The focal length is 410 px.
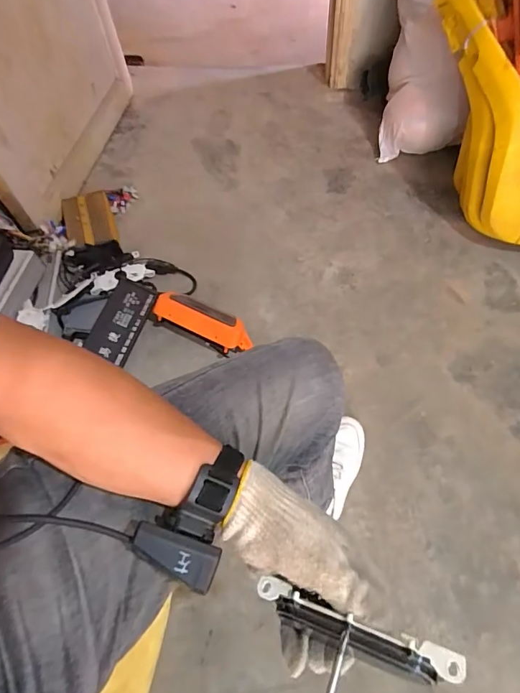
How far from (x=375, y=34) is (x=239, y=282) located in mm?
1326

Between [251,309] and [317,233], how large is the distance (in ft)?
1.18

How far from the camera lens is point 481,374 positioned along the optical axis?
926mm

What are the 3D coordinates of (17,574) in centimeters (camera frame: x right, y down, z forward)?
(-17.6, 16.1, 35.0)

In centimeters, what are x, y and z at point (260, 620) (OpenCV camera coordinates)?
(0.8, 43.9, 75.7)

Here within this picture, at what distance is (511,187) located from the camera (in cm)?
97.7

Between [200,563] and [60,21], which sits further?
[60,21]

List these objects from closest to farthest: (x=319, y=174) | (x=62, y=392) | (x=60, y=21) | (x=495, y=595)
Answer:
(x=62, y=392), (x=495, y=595), (x=60, y=21), (x=319, y=174)

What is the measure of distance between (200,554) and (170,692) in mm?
530

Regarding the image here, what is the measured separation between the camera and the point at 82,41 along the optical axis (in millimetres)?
1130

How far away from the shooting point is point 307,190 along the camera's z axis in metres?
1.27

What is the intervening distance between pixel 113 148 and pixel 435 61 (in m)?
1.13

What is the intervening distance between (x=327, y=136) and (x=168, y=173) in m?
0.63

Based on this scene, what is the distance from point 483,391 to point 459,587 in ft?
1.27

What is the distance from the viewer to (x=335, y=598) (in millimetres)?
339

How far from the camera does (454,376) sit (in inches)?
36.60

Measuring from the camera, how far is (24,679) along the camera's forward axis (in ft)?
1.13

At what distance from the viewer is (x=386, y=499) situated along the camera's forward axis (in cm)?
81.7

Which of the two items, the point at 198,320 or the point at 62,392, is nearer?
the point at 62,392

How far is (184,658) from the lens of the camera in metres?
0.75

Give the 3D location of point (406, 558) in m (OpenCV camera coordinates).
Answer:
(0.266, 0.362, 0.769)

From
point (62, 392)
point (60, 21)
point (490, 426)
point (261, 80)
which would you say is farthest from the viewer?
point (261, 80)
